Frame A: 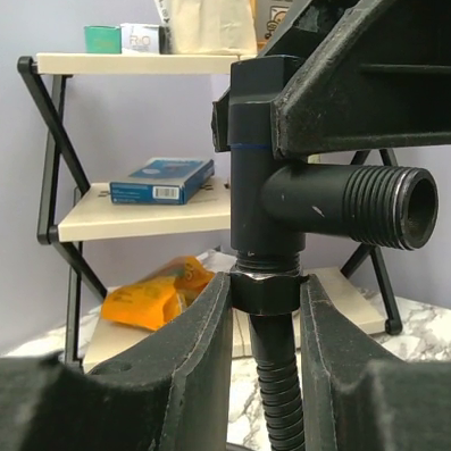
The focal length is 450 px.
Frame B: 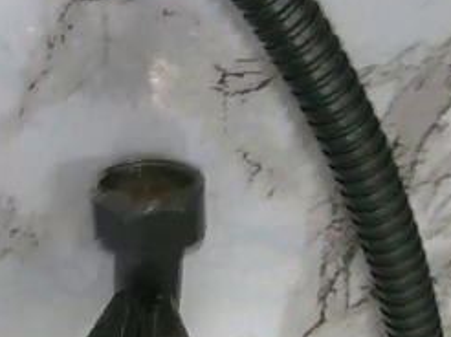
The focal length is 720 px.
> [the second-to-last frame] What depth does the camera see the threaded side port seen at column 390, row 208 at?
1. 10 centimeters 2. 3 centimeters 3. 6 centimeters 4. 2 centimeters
1. 10 centimeters
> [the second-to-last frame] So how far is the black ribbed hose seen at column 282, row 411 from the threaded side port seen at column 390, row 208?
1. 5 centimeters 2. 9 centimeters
2. 9 centimeters
